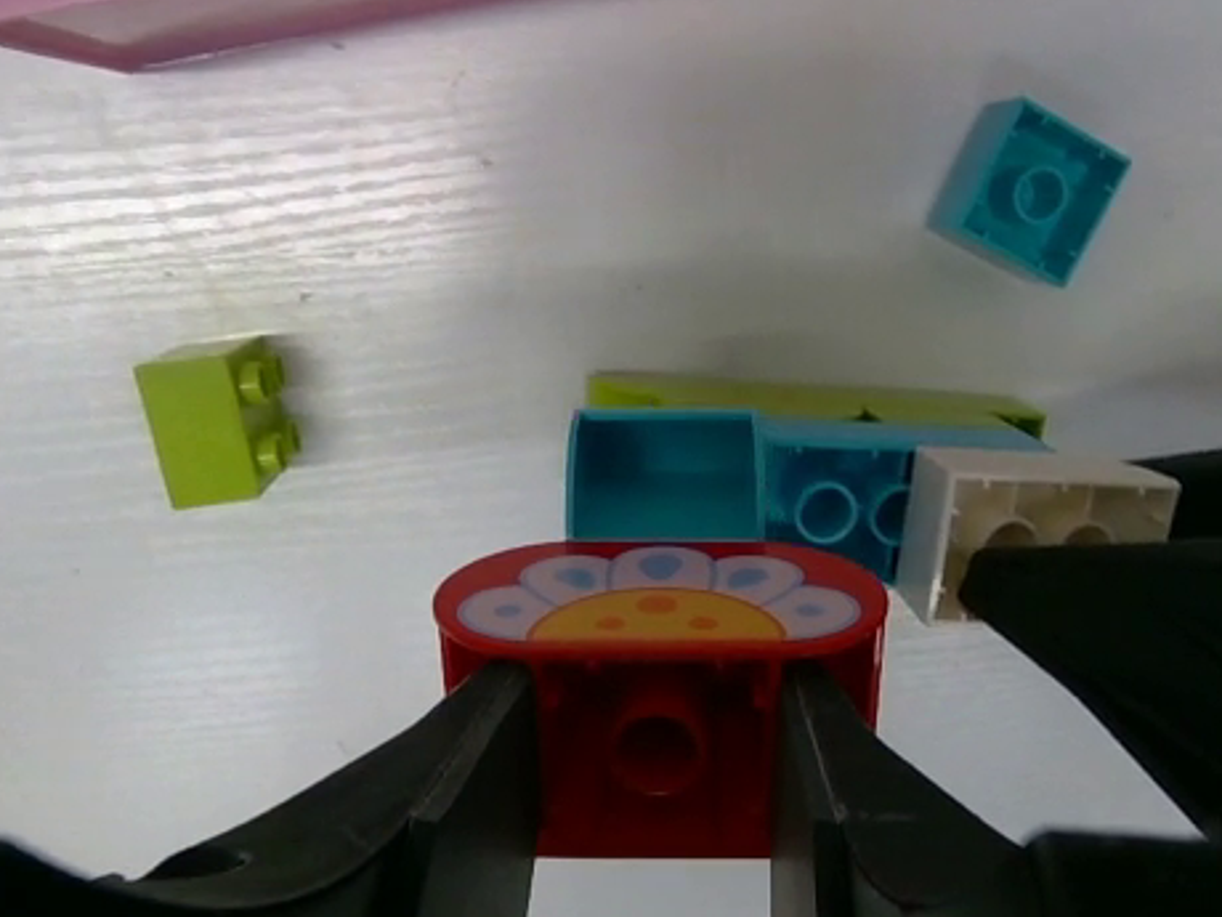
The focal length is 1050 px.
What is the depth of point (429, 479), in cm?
26.2
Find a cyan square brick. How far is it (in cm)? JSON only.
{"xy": [1029, 187], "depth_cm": 24.1}
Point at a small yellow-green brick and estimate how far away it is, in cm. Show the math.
Pixel: (224, 415)
Edge pixels: (204, 345), (243, 500)
Size in the image = sqrt((243 - 204)**2 + (500 - 345)**2) = 160 px
Real size ~ 3.3 cm
Depth = focal length * real size / size in the image = 1050 * 3.3 / 160 = 21.7 cm
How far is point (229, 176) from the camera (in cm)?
23.3
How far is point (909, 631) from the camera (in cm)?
29.6
